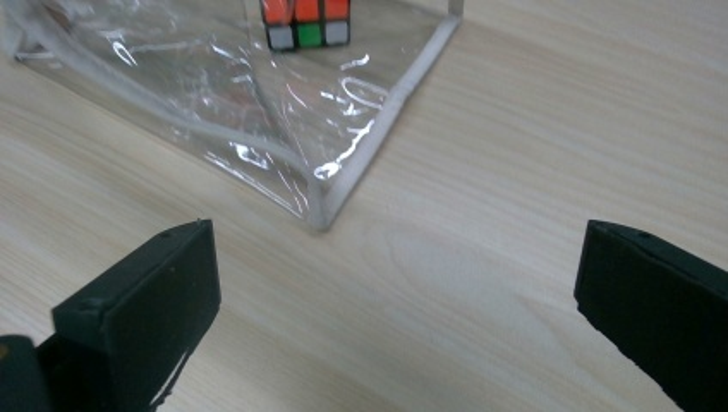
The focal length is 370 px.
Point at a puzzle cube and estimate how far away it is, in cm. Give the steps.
Location: (306, 23)
Edge pixels: (265, 25), (349, 25)
Span in pixels = 349 - 265 = 84 px
True span ~ 5.5 cm
Depth = focal length * true span / span in pixels = 370 * 5.5 / 84 = 24.2 cm
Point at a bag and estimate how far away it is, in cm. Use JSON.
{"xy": [284, 115], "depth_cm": 23.0}
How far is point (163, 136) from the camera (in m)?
0.222
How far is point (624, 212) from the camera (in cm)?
20.5
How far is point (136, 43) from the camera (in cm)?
26.0
